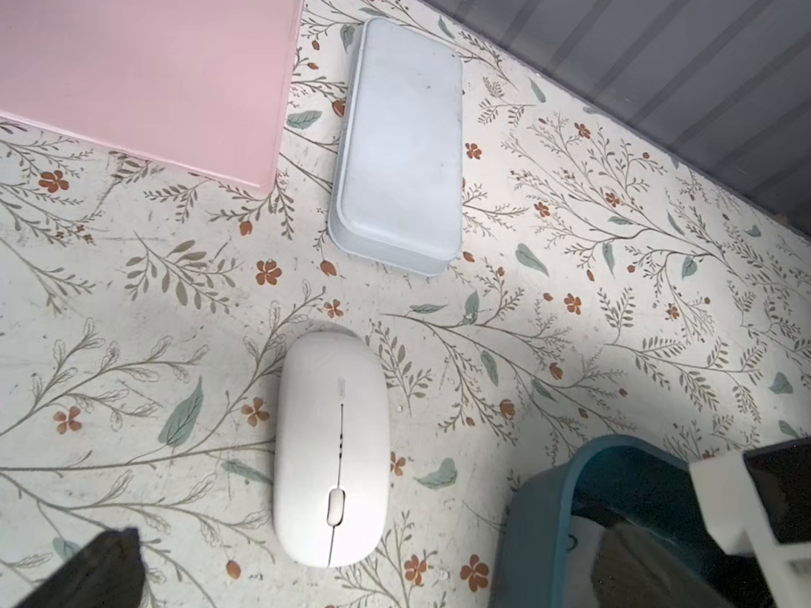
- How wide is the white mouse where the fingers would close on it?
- Maybe 5.8 cm.
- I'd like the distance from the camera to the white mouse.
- Its depth is about 23.6 cm.
